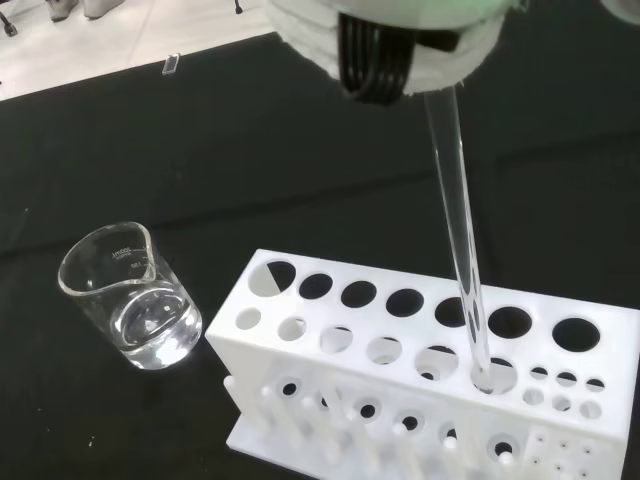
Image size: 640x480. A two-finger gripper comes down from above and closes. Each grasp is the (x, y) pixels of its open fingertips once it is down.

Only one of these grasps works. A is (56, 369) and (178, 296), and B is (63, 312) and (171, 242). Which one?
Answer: B

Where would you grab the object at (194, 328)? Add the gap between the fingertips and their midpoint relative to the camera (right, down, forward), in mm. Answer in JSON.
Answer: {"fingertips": [[67, 321], [175, 246]], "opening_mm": 90, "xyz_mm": [-144, 30, 444]}

